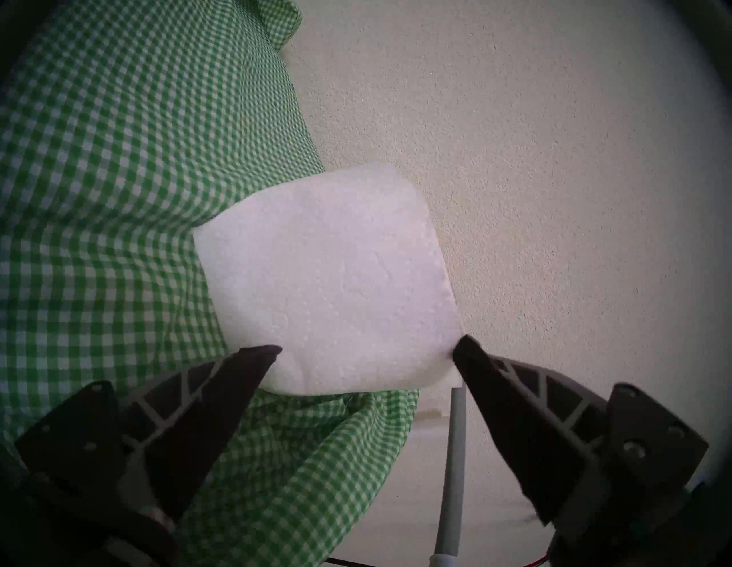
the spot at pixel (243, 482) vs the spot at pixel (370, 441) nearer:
The spot at pixel (243, 482)
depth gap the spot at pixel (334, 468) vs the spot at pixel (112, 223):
0.042m
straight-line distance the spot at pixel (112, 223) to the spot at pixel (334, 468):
0.128m
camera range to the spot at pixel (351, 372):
0.120m
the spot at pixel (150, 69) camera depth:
0.091m
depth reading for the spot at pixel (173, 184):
0.092m
